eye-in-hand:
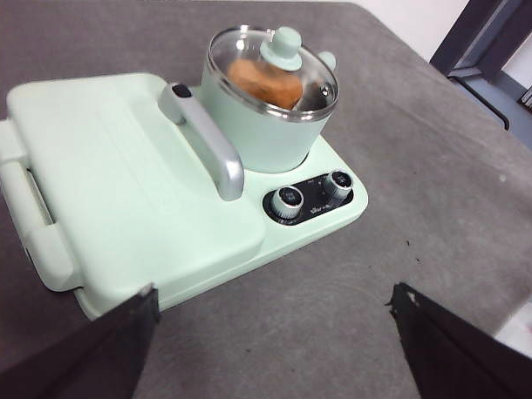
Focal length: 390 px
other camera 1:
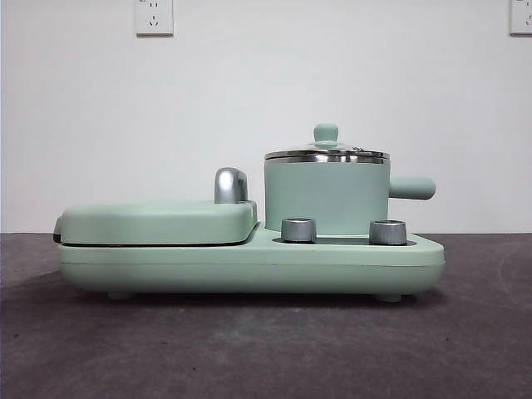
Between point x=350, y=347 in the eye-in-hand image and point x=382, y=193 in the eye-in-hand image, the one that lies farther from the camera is point x=382, y=193 in the eye-in-hand image.
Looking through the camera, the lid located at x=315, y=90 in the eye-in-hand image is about 46.6cm away.
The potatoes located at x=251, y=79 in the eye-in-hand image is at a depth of 44.4cm.
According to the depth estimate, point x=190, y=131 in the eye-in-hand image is 41.4cm from the camera.
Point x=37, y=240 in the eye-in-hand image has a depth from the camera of 31.3cm.
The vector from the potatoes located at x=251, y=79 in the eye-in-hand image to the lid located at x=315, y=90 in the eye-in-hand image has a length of 7.7cm.
